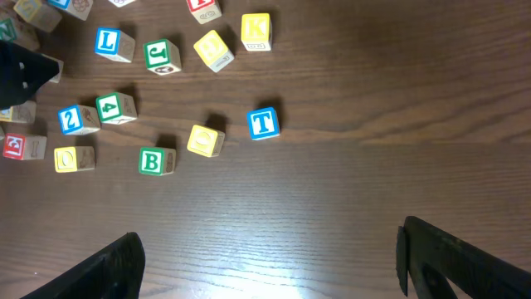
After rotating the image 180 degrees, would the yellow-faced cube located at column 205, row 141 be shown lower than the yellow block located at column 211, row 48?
No.
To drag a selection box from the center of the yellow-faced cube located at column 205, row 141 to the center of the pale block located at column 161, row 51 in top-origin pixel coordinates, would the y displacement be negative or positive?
Negative.
